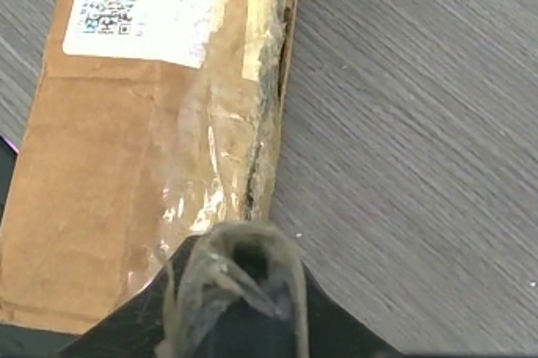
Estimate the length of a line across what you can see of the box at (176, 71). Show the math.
Real size ≈ 7.7 cm
Endpoints: (47, 41), (282, 96)
Apparent size = √((282 − 47)² + (96 − 41)²) = 241 px
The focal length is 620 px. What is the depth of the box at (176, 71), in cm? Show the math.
Distance = focal length × real size ÷ apparent size = 620 × 7.7 ÷ 241 = 19.8 cm
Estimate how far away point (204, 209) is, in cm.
17.8
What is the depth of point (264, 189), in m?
0.200
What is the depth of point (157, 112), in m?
0.184
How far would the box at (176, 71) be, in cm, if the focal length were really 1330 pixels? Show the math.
Distance = focal length × real size ÷ apparent size = 1330 × 7.7 ÷ 241 = 42.5 cm
